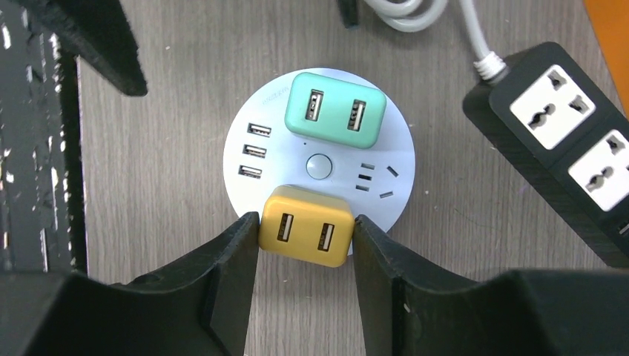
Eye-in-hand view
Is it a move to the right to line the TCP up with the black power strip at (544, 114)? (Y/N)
Y.

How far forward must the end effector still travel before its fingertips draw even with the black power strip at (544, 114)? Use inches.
2.4 inches.

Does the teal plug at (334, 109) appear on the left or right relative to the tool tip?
Right.

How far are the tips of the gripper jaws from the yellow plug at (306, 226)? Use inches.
0.5 inches.

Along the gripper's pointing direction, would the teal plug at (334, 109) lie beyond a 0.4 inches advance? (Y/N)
Y.

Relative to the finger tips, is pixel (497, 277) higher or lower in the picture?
Lower.

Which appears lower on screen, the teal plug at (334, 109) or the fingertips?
The fingertips.

